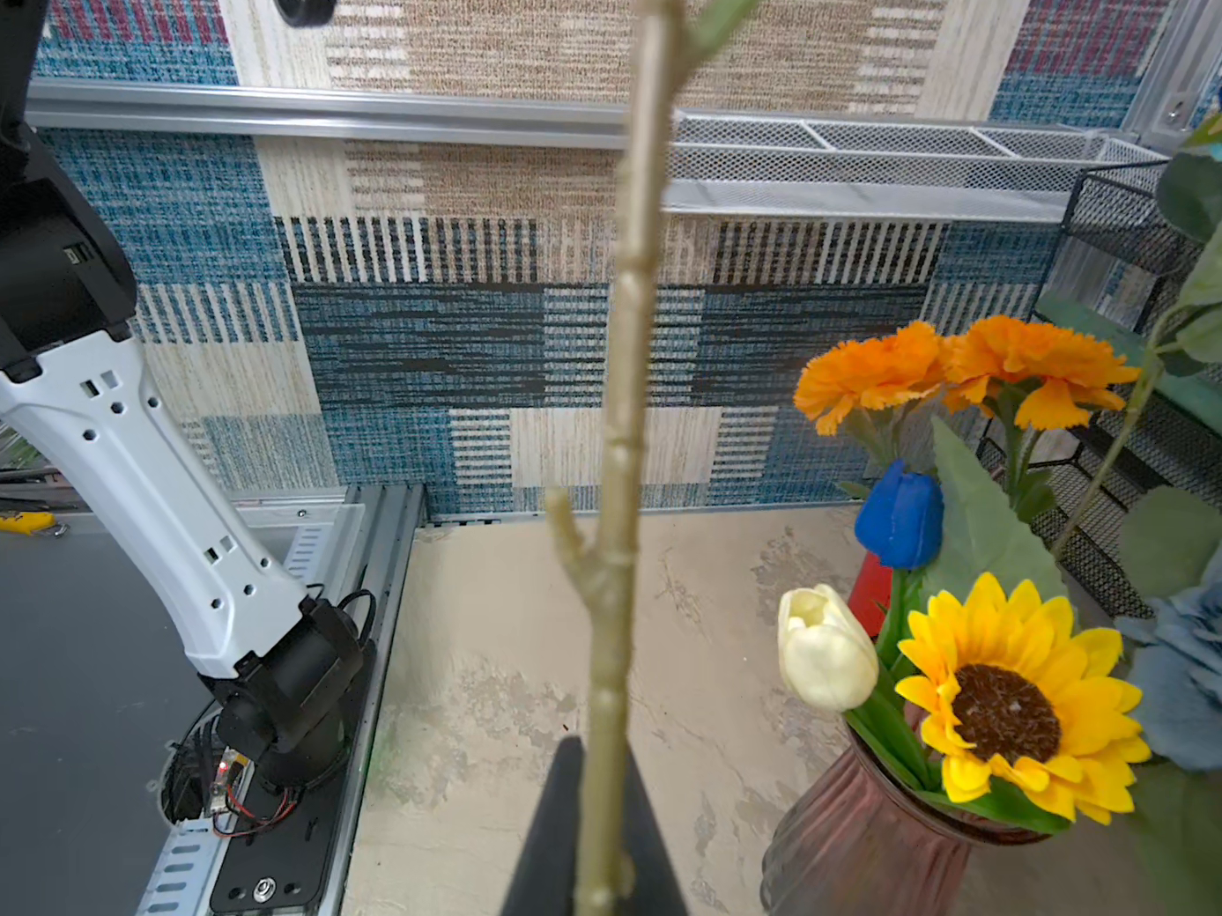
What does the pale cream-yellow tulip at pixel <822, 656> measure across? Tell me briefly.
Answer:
In reality, the pale cream-yellow tulip at pixel <822, 656> is 3.2 centimetres wide.
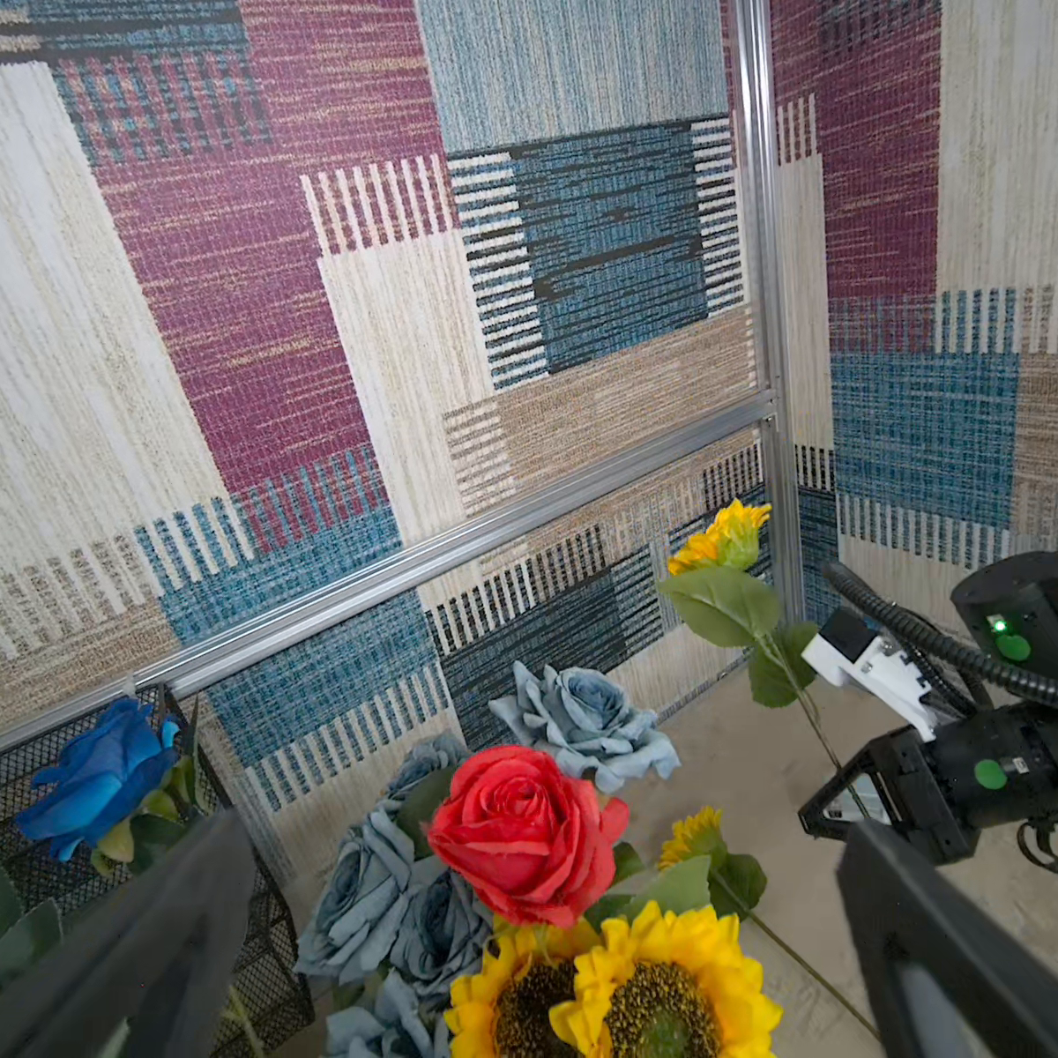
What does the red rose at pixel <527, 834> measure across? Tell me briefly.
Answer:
In reality, the red rose at pixel <527, 834> is 7.7 centimetres wide.
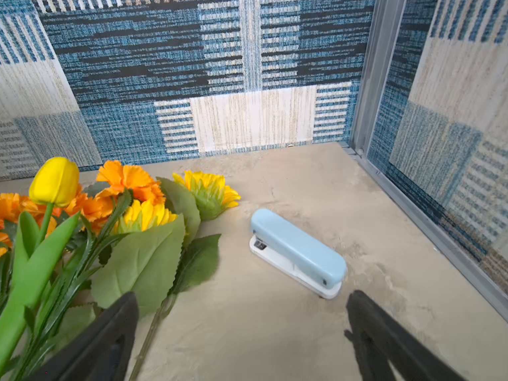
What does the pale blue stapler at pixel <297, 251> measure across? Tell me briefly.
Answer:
In reality, the pale blue stapler at pixel <297, 251> is 4.9 centimetres wide.
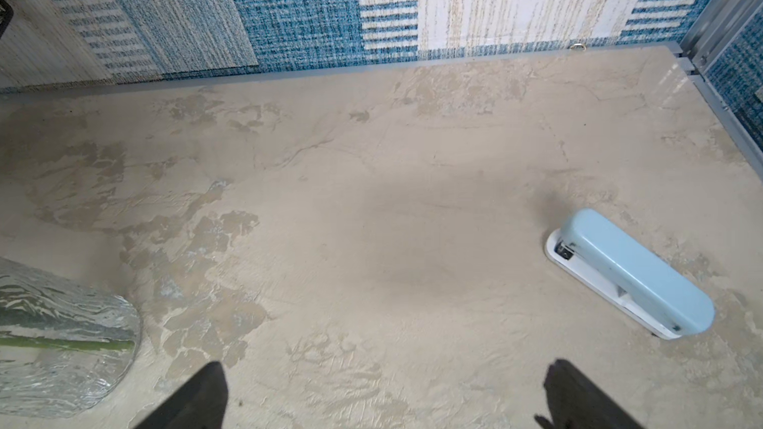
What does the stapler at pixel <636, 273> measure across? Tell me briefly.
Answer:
In reality, the stapler at pixel <636, 273> is 4.7 centimetres wide.
